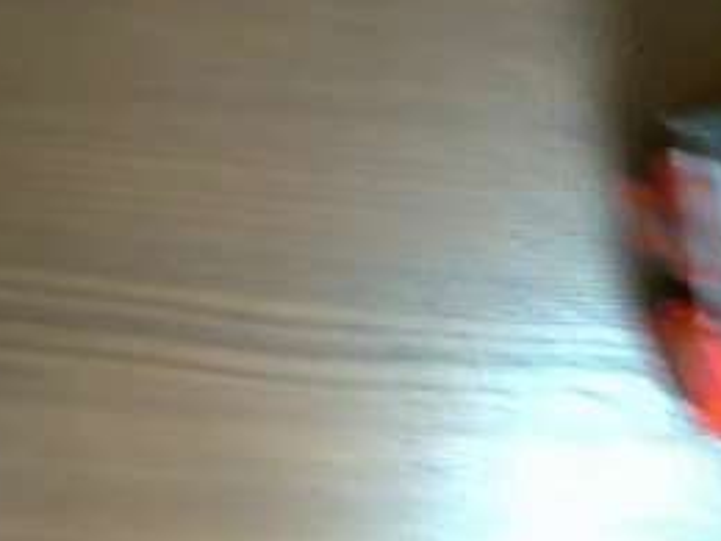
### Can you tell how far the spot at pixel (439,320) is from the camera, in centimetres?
27.2 cm.

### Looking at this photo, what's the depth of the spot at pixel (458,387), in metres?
Depth: 0.283 m.

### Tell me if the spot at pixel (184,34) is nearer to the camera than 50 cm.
Yes.

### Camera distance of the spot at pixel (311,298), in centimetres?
The depth is 26.7 cm.

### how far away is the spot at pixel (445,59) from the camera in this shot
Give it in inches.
It's about 9.3 in away.

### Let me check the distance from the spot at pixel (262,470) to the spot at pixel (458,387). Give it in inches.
That's roughly 2.7 in.

